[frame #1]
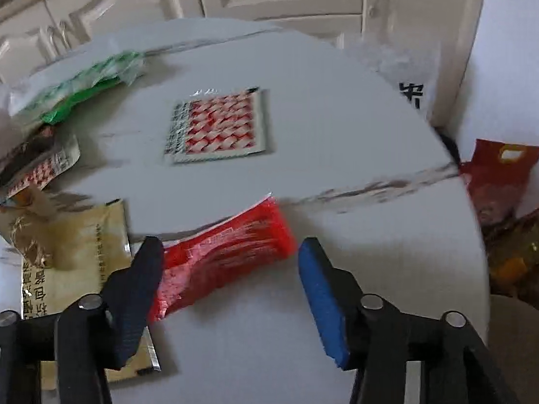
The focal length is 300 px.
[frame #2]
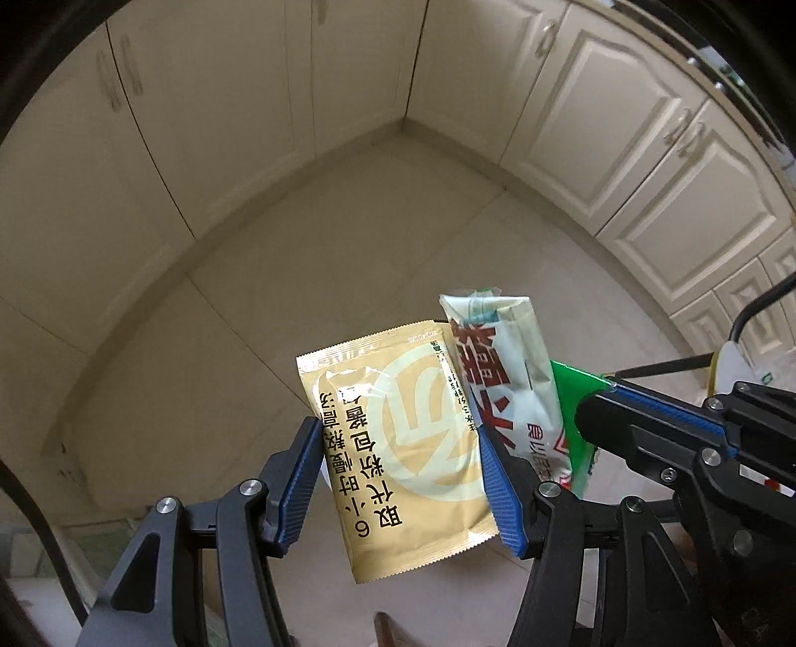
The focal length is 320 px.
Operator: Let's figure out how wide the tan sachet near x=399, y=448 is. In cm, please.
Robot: ~5.8 cm
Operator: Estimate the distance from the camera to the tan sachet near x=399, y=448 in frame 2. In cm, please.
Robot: ~11.5 cm
